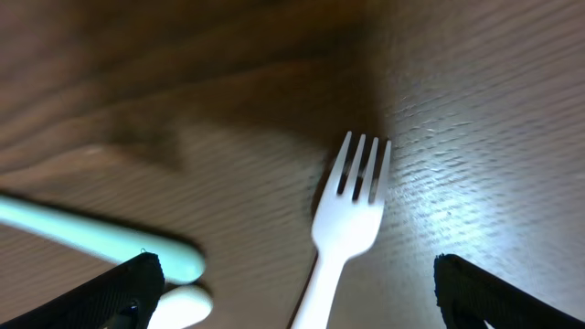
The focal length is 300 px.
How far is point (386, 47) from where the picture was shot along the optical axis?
0.322 ft

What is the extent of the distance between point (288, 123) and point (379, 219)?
5.1cm

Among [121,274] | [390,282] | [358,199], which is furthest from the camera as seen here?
[390,282]

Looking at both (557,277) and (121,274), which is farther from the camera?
(557,277)

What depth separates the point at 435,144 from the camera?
0.11 metres

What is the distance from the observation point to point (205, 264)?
0.14 metres

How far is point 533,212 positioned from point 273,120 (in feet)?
0.36

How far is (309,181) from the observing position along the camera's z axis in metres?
0.12

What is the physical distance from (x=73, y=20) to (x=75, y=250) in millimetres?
111

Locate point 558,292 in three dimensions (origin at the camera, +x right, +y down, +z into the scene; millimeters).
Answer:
(120, 58, 134)

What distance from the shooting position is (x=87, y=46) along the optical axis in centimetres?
10.6

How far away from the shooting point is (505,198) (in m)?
0.12

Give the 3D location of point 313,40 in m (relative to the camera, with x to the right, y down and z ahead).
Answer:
(0.006, -0.042, 0.099)

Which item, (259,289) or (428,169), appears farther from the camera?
(259,289)

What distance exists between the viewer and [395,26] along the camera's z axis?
9.5 centimetres

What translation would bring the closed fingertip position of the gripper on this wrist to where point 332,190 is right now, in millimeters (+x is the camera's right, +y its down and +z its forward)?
(15, -24, 20)

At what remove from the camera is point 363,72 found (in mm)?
102

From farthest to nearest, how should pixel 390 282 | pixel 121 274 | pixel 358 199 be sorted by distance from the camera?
pixel 390 282
pixel 358 199
pixel 121 274

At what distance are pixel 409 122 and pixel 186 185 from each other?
0.306 feet

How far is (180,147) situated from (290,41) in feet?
0.20

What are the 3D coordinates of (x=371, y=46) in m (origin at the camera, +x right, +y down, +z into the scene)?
(0.025, -0.040, 0.098)

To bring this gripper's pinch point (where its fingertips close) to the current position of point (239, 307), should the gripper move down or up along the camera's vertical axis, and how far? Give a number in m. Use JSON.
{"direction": "down", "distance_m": 0.042}

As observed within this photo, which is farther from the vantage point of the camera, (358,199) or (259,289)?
(259,289)

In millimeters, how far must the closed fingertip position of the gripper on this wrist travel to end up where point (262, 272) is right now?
54

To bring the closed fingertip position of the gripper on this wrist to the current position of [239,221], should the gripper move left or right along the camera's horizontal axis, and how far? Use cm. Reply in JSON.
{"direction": "left", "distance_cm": 2.4}

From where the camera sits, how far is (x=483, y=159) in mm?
111

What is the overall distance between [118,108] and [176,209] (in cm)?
4.9
